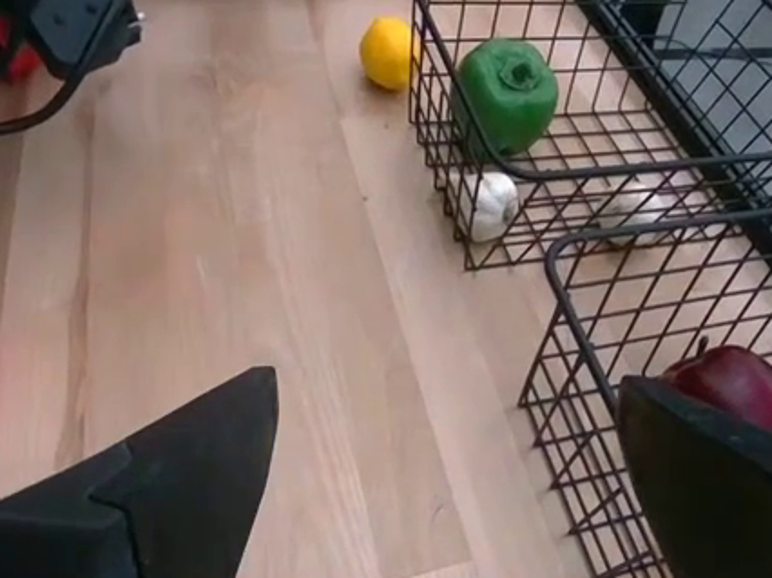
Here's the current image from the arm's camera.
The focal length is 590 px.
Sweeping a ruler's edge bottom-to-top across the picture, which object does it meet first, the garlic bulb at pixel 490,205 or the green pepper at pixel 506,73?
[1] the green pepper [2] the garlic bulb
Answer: [2] the garlic bulb
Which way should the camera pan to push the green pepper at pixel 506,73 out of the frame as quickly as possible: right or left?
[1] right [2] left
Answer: [2] left
